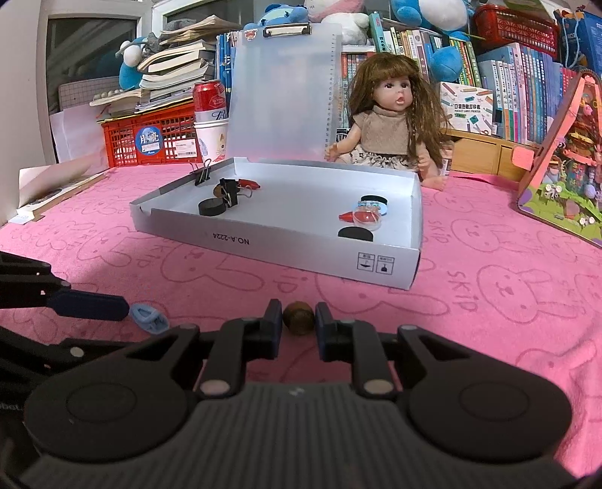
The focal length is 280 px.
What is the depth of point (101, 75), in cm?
58.6
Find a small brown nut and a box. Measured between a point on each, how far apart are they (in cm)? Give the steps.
Small brown nut: pixel (297, 316), depth ≈ 14.9 cm
Box: pixel (467, 106), depth ≈ 43.4 cm
Offset across the image ≈ 45.3 cm
Depth offset = 43.4 − 14.9 = 28.5 cm
Total distance = √(offset across the image² + depth offset²) = √(45.3² + 28.5²) = 53.5 cm
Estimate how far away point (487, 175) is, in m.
0.455
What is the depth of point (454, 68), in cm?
40.4
